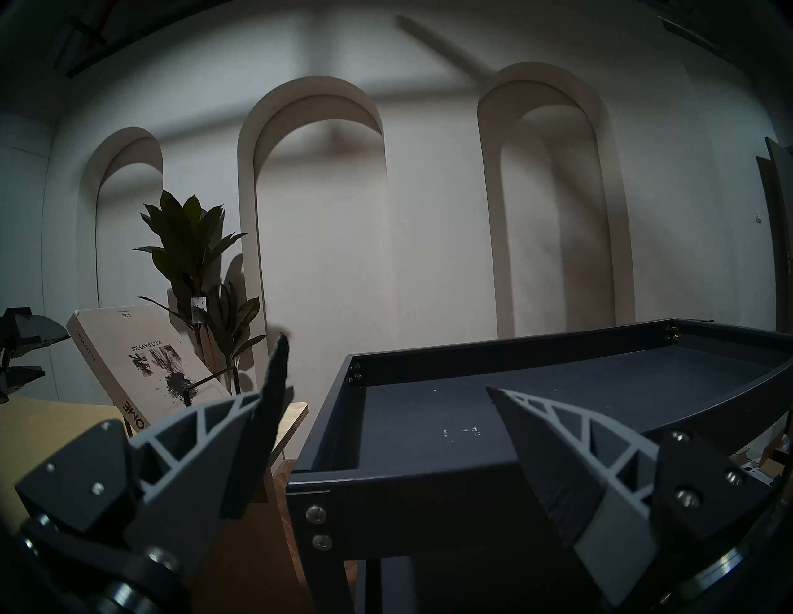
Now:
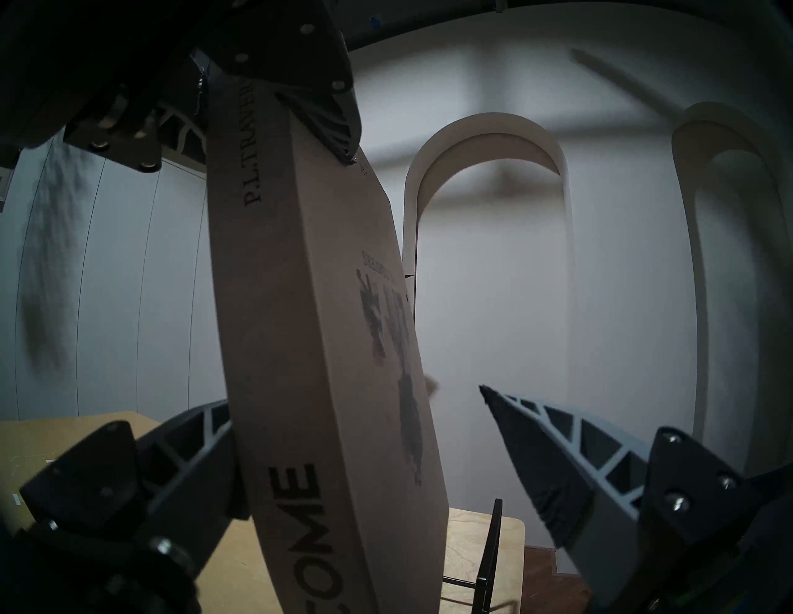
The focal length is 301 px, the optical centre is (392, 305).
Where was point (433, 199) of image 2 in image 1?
[269, 158]
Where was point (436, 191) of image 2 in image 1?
[271, 150]
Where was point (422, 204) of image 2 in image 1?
[258, 162]
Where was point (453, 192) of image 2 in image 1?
[287, 151]
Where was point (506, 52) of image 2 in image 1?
[336, 17]
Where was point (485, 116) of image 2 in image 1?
[314, 79]
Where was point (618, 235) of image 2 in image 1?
[425, 188]
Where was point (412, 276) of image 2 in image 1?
[253, 235]
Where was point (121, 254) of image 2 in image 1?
out of view
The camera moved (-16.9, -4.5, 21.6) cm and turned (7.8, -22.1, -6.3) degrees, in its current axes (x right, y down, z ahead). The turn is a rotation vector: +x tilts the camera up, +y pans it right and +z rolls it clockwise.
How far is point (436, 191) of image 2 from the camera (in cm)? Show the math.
Match in image 1: (271, 150)
Lens distortion: too large to triangulate
Estimated depth ≈ 173.5 cm
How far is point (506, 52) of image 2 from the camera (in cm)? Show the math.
Match in image 1: (336, 17)
Lens distortion: too large to triangulate
Estimated depth ≈ 145.2 cm
